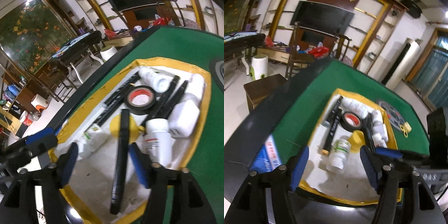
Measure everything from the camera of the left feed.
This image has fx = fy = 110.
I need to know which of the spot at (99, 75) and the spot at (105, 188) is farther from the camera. spot at (99, 75)
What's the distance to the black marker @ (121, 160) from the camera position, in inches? 4.4
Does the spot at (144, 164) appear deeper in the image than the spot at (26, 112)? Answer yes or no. No
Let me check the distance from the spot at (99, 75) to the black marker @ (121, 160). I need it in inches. 10.7
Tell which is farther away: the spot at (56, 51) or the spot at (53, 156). spot at (56, 51)
